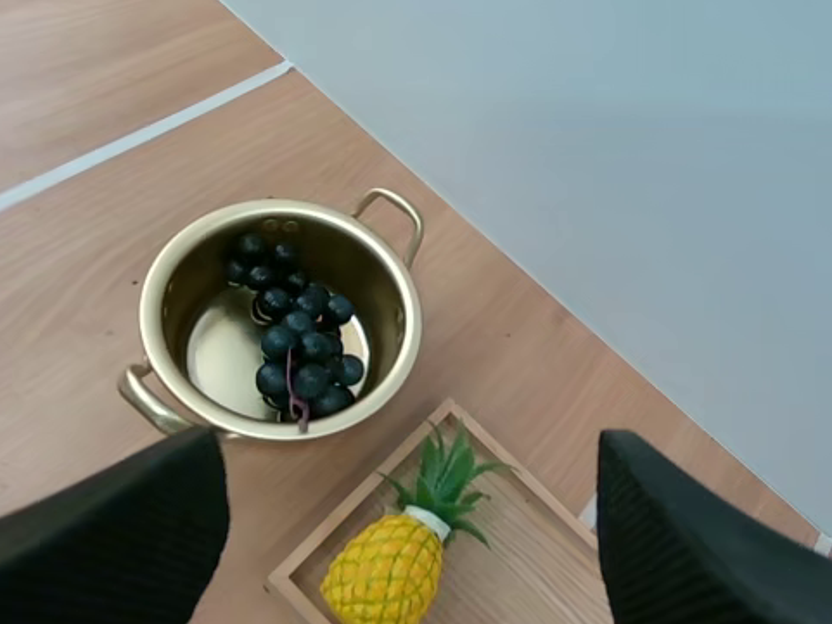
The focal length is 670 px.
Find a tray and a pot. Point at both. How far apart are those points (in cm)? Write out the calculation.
Tray: pixel (519, 611), depth ≈ 41.6 cm
Pot: pixel (199, 334), depth ≈ 44.6 cm
Difference in the image plane ≈ 27.2 cm
Depth difference = 44.6 − 41.6 = 3.0 cm
Total distance = √(difference in the image plane² + depth difference²) = √(27.2² + 3.0²) = 27.4 cm
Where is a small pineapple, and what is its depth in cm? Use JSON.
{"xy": [381, 581], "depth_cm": 34.8}
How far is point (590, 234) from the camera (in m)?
0.505
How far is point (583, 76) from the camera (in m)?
0.434
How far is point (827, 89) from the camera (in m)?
0.347
